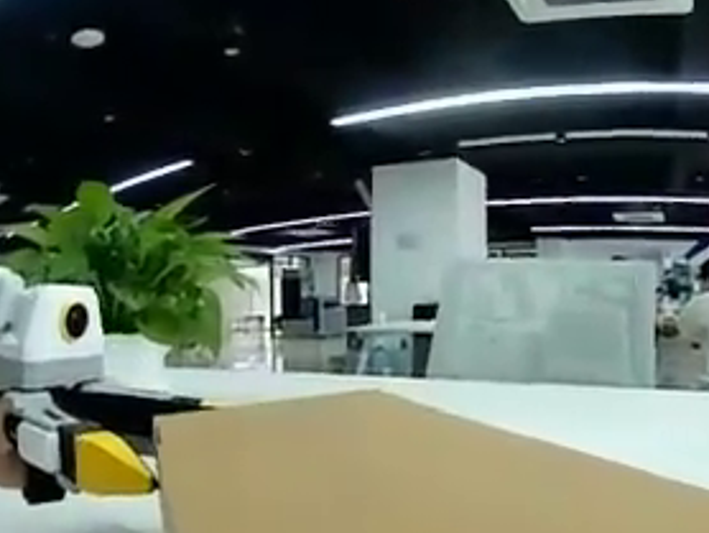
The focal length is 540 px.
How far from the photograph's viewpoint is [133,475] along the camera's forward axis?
8.36 inches

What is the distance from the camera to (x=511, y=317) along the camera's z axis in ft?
3.435

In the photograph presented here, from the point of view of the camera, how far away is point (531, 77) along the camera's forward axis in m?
3.602

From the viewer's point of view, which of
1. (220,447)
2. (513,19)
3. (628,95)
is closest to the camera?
(220,447)

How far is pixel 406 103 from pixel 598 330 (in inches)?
139.25

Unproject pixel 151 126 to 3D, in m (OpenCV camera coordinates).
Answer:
(-1.780, -1.274, 4.360)

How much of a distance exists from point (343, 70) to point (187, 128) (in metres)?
1.602

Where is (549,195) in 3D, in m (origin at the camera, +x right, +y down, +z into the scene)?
(2.066, -0.829, 5.536)

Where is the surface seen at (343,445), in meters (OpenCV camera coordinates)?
(-0.006, 0.072, 0.210)

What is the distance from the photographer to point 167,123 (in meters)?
4.340

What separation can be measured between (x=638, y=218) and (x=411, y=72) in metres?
3.105

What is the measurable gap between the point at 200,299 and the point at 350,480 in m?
0.603

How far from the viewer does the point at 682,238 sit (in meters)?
4.938

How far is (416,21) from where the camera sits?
3016 millimetres

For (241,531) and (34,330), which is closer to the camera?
(241,531)

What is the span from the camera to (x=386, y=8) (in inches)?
113.68

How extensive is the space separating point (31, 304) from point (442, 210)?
522.8 centimetres

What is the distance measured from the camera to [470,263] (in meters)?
1.138

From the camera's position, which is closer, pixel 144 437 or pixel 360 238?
pixel 144 437

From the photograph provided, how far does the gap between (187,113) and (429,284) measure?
2837mm

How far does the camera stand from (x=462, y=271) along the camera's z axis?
1.139 metres

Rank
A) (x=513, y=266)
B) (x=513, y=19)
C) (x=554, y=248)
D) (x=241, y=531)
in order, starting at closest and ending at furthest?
(x=241, y=531) → (x=513, y=266) → (x=513, y=19) → (x=554, y=248)

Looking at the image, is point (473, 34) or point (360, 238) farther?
point (360, 238)
